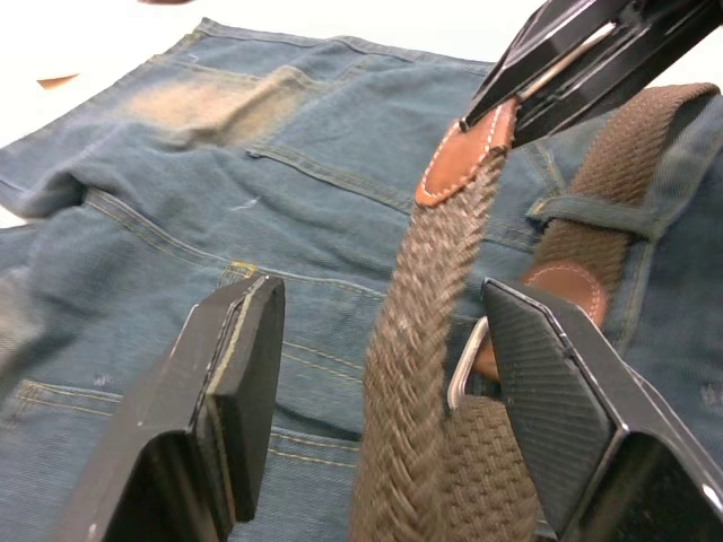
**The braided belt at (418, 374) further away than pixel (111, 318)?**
No.

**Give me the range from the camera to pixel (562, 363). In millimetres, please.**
~67 millimetres.

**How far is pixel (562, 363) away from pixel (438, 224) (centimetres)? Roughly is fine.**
~6 centimetres.

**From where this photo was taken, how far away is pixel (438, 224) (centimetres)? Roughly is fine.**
~12 centimetres.

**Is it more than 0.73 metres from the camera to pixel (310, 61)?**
No.

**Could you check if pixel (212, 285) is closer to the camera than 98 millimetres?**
No.

